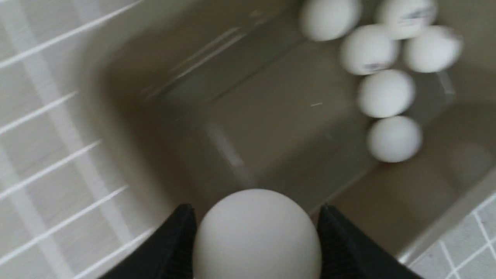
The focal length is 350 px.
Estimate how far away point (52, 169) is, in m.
0.254
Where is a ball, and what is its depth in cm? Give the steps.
Pixel: (257, 242)
Opposite edges: (196, 234), (317, 234)
Size in pixels = 317 − 196 = 121 px
Real size ≈ 3.6 cm
Depth = focal length × real size ÷ size in pixels = 350 × 3.6 ÷ 121 = 10.4 cm
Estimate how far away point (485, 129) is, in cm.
27.8
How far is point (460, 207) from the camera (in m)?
0.235
